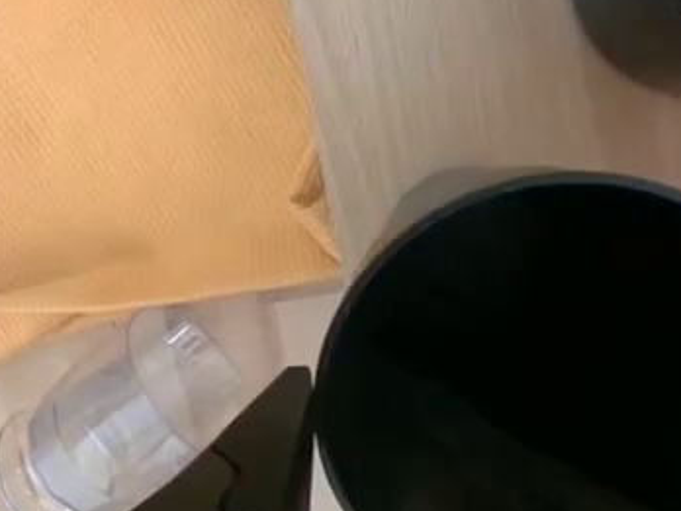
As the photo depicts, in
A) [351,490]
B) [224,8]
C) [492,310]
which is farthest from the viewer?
[224,8]

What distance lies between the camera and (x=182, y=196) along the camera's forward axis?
0.890 feet

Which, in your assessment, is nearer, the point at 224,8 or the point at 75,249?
the point at 224,8

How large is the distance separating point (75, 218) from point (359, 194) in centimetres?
13.1

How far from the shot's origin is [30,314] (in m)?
0.26

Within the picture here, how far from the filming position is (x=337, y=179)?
224 millimetres

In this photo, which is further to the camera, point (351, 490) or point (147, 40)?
point (147, 40)

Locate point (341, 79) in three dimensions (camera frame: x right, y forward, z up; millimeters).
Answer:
(0, 217, 59)

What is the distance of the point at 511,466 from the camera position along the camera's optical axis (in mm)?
70

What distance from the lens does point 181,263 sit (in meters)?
0.26

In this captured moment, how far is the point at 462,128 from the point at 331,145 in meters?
0.04

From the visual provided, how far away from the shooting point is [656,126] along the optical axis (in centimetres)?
21.3

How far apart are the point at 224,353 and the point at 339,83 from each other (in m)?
0.14

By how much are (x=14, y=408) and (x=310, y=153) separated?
201 mm

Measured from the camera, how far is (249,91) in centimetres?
25.2

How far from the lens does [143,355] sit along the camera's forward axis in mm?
286

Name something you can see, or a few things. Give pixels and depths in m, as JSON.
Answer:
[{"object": "black cup", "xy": [568, 376], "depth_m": 0.157}]

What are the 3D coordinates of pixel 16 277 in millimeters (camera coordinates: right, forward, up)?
(-139, 262, -9)
